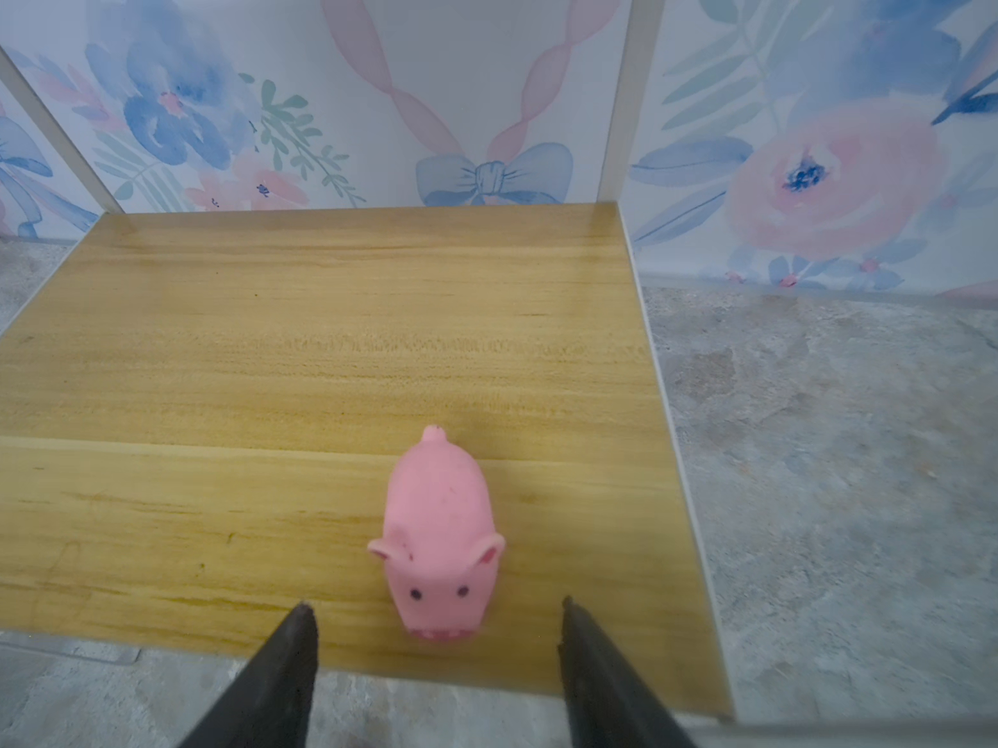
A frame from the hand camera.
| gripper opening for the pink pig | 3.1 centimeters. |
